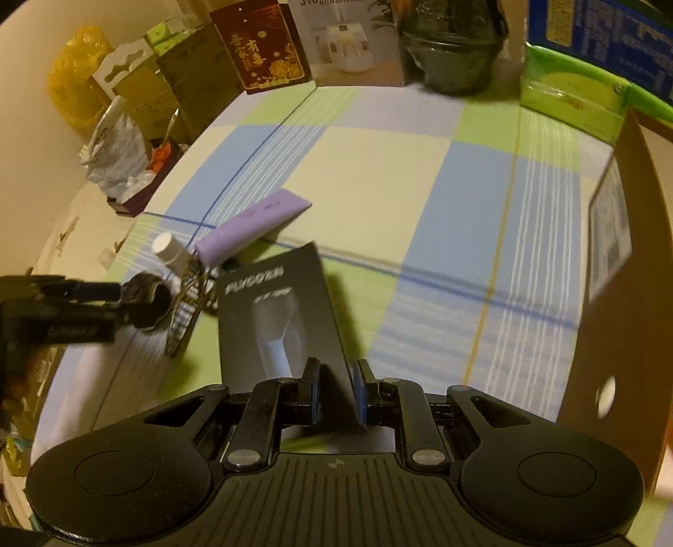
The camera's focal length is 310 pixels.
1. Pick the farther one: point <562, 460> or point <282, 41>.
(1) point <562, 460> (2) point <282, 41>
(2)
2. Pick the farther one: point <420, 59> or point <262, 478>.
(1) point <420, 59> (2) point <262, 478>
(1)
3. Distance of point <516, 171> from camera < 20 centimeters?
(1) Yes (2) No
(2)
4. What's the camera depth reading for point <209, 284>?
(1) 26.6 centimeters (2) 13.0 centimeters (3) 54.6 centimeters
(1)
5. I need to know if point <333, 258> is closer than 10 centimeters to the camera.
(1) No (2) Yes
(1)
